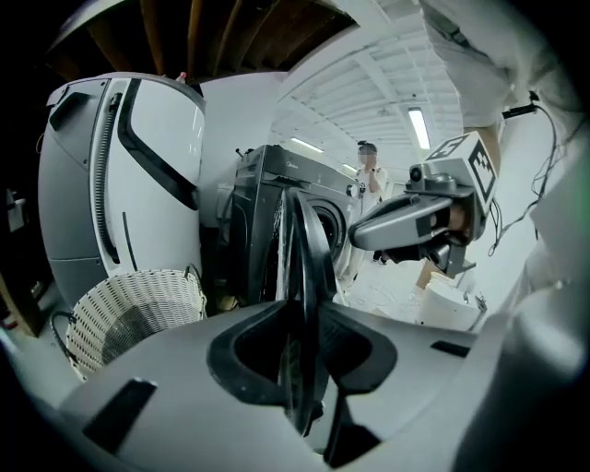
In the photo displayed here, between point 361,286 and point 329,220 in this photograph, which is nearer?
point 329,220

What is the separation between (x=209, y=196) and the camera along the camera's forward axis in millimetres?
1447

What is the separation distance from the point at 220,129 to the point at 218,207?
951 mm

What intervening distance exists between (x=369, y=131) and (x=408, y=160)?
1639mm

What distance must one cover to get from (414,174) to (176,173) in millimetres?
591

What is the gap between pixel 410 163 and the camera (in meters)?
3.15

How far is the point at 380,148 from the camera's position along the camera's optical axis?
3130 mm

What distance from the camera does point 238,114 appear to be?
1.30 m

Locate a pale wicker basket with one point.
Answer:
(139,319)

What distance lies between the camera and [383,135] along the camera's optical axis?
8.200 feet

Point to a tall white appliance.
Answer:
(119,174)

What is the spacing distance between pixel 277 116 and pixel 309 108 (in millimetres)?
906

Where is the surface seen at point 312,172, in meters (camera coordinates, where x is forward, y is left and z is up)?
(0.516, -0.062, 0.243)

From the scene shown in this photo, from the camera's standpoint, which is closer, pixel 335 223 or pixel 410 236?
pixel 410 236

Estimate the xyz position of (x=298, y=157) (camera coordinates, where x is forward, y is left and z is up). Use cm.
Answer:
(46.2, -0.4, 27.9)

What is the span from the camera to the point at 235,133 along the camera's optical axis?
1385 millimetres

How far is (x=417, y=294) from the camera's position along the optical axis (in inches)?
73.77

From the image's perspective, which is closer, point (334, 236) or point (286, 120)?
point (334, 236)

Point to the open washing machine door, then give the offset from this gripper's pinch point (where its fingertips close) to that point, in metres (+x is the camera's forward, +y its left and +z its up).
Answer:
(331, 223), offset (0.589, -0.168, 0.111)

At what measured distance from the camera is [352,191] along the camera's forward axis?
678 mm
